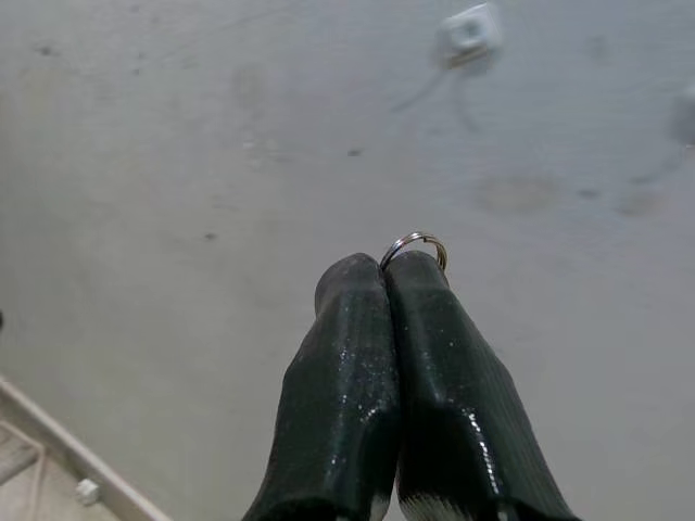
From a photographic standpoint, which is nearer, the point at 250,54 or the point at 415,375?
the point at 415,375

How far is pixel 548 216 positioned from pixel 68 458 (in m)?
1.062

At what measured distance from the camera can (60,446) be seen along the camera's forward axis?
0.955m

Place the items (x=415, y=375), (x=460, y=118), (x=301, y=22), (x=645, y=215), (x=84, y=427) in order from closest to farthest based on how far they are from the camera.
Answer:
(x=415, y=375) < (x=645, y=215) < (x=460, y=118) < (x=301, y=22) < (x=84, y=427)

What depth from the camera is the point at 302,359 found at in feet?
0.212

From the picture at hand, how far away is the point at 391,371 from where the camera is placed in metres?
0.062

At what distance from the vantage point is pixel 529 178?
0.439m

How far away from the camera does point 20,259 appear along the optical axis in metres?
0.933

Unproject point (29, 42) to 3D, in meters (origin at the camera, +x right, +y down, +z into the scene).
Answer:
(-0.609, -0.409, 0.845)

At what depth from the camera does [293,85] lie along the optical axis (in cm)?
55.5

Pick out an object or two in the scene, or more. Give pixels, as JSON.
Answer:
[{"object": "silver key ring", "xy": [415, 248]}]

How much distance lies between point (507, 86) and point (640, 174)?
146 mm

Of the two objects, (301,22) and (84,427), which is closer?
(301,22)

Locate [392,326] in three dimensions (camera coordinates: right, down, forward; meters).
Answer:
(0.007, 0.011, 0.071)

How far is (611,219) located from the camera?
1.350 ft

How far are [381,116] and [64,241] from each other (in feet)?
2.340

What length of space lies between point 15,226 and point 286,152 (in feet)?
2.329

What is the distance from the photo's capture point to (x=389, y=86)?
491 millimetres
